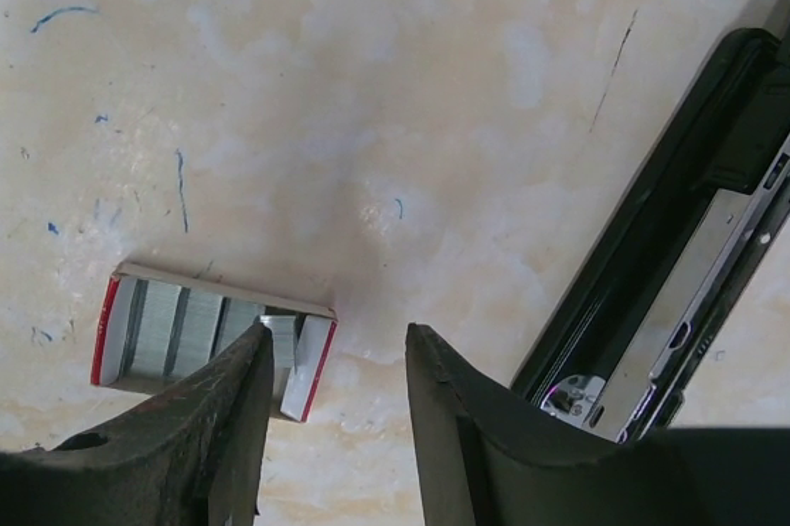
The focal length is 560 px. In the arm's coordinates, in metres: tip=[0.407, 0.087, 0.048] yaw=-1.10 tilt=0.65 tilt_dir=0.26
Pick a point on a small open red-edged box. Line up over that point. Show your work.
Small open red-edged box: at (315, 369)
Where the gripper would land: (328, 296)
Error right in the picture: about -0.004 m
Error up in the picture: about -0.026 m
Picture right, in the arm's axes = (cos(yaw), sin(yaw)) = (cos(-1.10), sin(-1.10)) = (0.454, -0.891)
Picture up, in the arm's axes = (-sin(yaw), cos(yaw)) = (0.891, 0.454)
Move = error right * picture right + error up * picture up = -0.004 * (0.454, -0.891) + (-0.026) * (0.891, 0.454) = (-0.025, -0.008) m
Target = tip + move = (0.407, 0.087) + (-0.025, -0.008) = (0.382, 0.079) m
Length of the move = sqrt((-0.025)^2 + (-0.008)^2) = 0.026 m
Lined up to begin with (within 0.02 m)? 0.026 >= 0.02, so no
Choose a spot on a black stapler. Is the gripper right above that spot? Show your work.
Black stapler: at (697, 211)
Where the gripper would land: (328, 296)
Error right in the picture: about 0.116 m
Error up in the picture: about 0.030 m
Picture right, in the arm's axes = (cos(yaw), sin(yaw)) = (cos(-1.10), sin(-1.10)) = (0.454, -0.891)
Picture up, in the arm's axes = (-sin(yaw), cos(yaw)) = (0.891, 0.454)
Move = error right * picture right + error up * picture up = 0.116 * (0.454, -0.891) + 0.030 * (0.891, 0.454) = (0.079, -0.090) m
Target = tip + move = (0.407, 0.087) + (0.079, -0.090) = (0.486, -0.003) m
Length of the move = sqrt(0.079^2 + (-0.090)^2) = 0.120 m
Lined up (within 0.02 m)? 0.120 >= 0.02, so no
